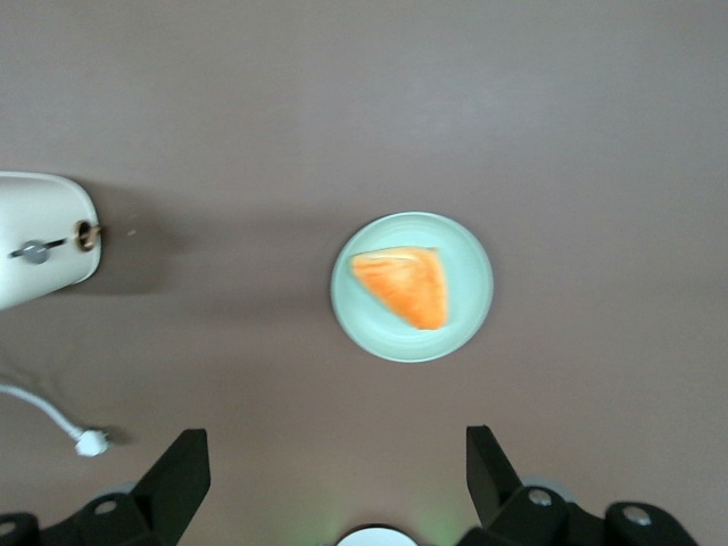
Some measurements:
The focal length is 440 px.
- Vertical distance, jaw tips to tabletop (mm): 419
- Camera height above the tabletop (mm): 555
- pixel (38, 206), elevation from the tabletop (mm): 95
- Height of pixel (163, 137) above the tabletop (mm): 0
